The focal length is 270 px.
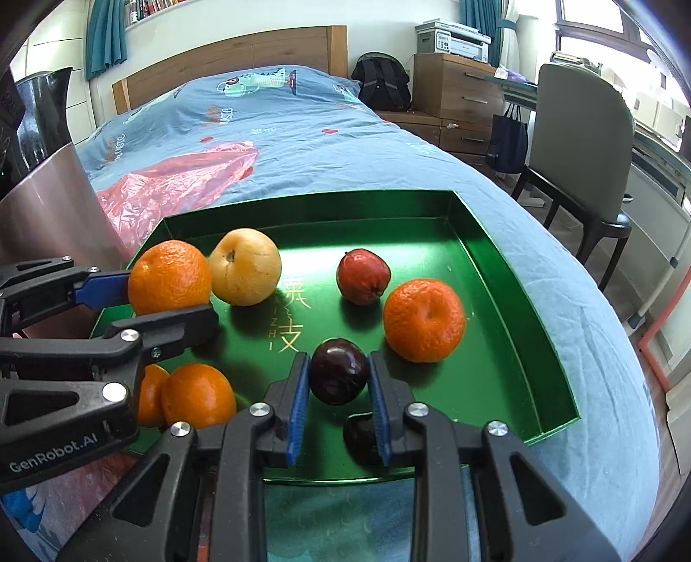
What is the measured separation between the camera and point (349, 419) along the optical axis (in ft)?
0.372

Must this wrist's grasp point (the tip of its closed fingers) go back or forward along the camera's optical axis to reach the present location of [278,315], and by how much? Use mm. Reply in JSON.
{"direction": "forward", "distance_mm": 44}

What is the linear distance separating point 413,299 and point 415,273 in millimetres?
72

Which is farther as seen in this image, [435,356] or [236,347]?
[236,347]

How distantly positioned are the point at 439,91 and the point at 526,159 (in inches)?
25.84

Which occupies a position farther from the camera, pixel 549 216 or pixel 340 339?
pixel 549 216

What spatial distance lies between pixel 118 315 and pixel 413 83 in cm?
190.6

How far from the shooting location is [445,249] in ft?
0.696

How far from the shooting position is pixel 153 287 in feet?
0.303

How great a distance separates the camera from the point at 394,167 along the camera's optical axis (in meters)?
0.347

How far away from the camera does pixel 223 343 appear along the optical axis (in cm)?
15.9

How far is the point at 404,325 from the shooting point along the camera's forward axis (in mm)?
127

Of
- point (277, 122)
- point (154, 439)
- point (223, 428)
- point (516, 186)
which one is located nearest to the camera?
point (223, 428)

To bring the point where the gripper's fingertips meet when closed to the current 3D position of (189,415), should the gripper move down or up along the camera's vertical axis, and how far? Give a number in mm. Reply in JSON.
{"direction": "down", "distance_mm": 20}

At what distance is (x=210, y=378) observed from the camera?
0.360ft

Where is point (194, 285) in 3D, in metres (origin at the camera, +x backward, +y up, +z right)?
(-0.105, 0.002, -0.062)

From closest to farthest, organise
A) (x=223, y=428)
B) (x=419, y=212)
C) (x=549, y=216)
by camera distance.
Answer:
1. (x=223, y=428)
2. (x=419, y=212)
3. (x=549, y=216)

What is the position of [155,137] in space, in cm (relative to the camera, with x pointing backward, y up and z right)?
(-75.0, 61.7, -73.6)

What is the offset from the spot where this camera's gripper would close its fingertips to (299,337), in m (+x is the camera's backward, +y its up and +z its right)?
(-0.031, 0.007, -0.024)

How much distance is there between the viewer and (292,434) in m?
0.071

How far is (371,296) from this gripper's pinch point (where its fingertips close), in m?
0.051

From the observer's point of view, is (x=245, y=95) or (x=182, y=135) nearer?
(x=182, y=135)

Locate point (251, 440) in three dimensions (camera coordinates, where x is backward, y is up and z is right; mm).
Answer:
(-64, -43, -24)

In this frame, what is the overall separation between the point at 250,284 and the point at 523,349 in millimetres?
175

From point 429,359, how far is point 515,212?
0.826ft

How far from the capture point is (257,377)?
142 mm

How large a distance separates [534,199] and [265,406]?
1.971m
